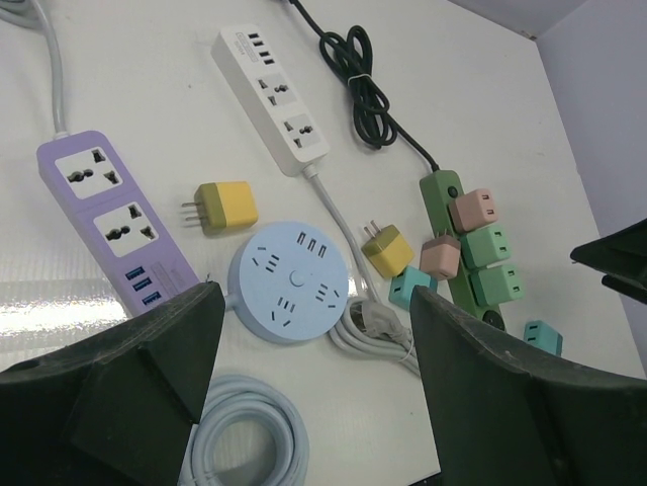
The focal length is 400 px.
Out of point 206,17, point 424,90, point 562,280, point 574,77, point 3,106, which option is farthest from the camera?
point 574,77

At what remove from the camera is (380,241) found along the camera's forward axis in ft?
1.369

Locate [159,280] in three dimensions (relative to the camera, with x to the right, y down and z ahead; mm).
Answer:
(-124, 25, 289)

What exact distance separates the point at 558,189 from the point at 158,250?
0.682 metres

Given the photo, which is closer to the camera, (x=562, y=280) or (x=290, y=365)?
(x=290, y=365)

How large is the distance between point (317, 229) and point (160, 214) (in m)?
0.140

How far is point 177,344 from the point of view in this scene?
0.347 feet

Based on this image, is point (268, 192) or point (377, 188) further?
point (377, 188)

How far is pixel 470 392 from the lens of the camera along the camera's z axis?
8.3 cm

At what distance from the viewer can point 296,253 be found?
1.171ft

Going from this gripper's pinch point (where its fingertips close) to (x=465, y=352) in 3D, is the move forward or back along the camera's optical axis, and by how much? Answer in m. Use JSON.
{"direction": "back", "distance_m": 0.063}

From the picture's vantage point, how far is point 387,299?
43.1 cm

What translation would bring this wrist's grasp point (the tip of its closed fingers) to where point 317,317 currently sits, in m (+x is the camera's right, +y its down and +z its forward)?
(-0.004, 0.046, 0.200)

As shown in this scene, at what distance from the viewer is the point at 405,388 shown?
410 mm

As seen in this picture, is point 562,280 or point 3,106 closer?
point 3,106

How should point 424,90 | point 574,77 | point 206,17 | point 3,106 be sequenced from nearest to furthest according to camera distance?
point 3,106 → point 206,17 → point 424,90 → point 574,77

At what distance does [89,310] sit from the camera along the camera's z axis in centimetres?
28.7

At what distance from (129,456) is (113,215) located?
0.243 metres

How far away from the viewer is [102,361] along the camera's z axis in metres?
0.075

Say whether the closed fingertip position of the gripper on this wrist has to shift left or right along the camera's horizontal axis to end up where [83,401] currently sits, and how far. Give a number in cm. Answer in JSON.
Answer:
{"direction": "left", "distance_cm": 3.7}

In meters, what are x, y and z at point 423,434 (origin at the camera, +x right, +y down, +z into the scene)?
(0.098, 0.194, 0.405)

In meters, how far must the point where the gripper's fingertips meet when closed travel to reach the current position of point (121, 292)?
0.200

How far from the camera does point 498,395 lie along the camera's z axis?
0.069 m

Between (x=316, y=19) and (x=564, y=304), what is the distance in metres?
0.546

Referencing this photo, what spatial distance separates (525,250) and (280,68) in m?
0.434

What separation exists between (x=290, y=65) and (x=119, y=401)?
45.0 centimetres

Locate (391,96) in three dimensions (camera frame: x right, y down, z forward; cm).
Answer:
(8.7, -20.4, 53.6)
